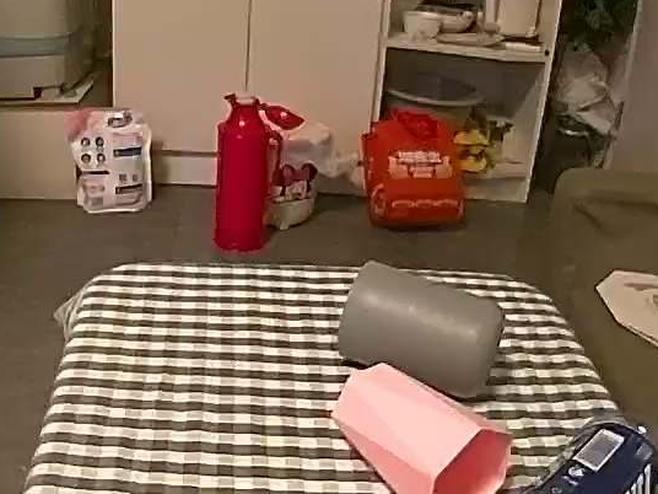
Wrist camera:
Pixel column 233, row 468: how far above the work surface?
It's 0 mm up.
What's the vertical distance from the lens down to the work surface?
It's 315 mm up.
